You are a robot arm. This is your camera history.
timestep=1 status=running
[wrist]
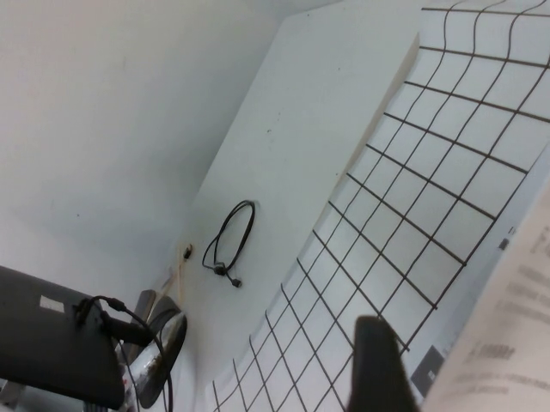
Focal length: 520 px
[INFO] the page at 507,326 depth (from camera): 0.347m
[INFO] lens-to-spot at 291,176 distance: 0.792m
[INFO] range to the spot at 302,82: 0.927m
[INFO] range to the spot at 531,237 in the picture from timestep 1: 0.360m
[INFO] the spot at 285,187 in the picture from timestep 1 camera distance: 0.793m
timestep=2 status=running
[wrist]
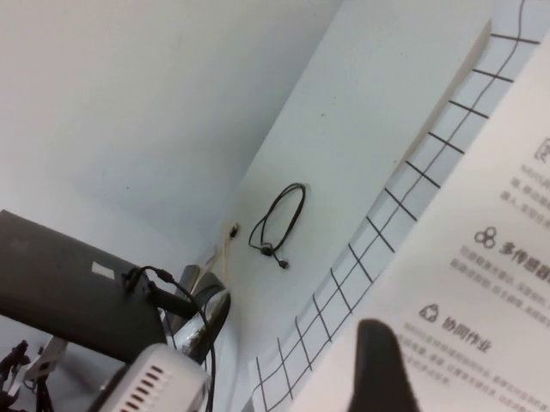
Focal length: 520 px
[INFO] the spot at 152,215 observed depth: 1.611m
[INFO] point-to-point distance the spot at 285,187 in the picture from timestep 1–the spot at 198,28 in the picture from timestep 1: 0.680m
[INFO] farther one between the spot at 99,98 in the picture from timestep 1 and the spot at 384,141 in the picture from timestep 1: the spot at 99,98 in the picture from timestep 1
